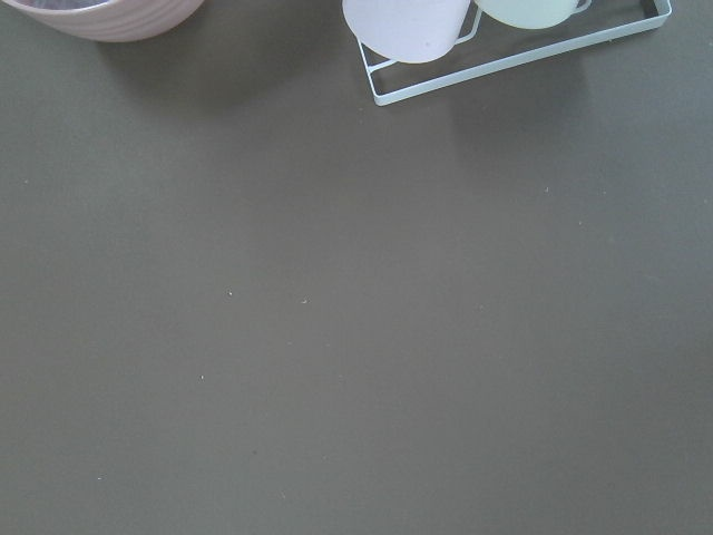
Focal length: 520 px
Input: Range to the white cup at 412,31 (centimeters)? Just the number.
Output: 29.8
